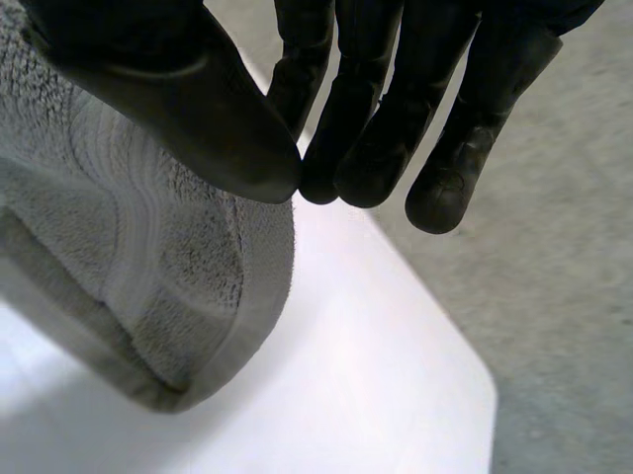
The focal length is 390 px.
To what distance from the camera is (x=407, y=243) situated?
66.5cm

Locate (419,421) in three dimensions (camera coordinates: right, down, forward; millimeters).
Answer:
(119, 210, 432)

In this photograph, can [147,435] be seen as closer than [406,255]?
Yes

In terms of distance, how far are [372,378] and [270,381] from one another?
0.454 ft

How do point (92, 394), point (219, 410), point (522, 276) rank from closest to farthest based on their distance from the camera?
point (92, 394), point (219, 410), point (522, 276)

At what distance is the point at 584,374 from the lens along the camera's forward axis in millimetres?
585

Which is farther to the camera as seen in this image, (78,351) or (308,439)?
(308,439)

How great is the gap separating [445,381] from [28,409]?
0.470 meters

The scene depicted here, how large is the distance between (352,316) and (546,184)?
1.120 feet

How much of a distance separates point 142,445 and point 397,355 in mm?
319

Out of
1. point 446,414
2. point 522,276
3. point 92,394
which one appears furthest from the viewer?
point 522,276

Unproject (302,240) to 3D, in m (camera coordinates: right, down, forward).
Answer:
(-0.014, 0.008, 0.489)

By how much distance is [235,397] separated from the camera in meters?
0.292

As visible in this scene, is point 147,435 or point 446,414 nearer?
point 147,435

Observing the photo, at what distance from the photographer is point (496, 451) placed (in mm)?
681

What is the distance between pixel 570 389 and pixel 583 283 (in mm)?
175

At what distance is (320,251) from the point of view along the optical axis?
502mm

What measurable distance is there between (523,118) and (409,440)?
446 mm

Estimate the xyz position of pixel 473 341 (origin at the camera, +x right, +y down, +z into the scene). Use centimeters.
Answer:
(27.0, 18.1, 65.3)

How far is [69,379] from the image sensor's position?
0.228 metres

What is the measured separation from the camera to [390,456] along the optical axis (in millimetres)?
366

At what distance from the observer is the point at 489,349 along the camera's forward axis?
25.34 inches

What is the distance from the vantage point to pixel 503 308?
61.7 centimetres
